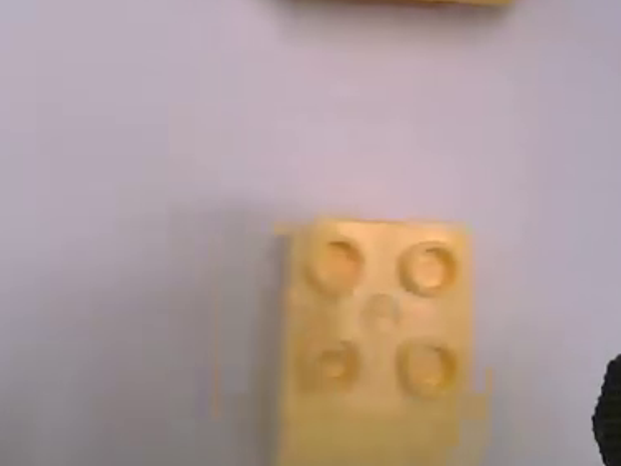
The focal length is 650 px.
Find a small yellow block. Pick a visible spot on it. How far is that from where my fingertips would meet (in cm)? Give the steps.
Where the fingertips would meet: at (291, 395), depth ≈ 9.5 cm
Small yellow block: at (382, 354), depth ≈ 10.7 cm
Forward = object depth − fingertip depth = 10.7 − 9.5 = 1.2 cm
Right of the fingertips ≈ 1.5 cm
Down from the fingertips ≈ -0.2 cm
Distance = √(forward² + right² + down²) = √(1.2² + 1.5² + (-0.2)²) = 1.9 cm
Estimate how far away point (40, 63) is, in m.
0.133
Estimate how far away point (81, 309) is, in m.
0.125
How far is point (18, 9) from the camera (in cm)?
13.5
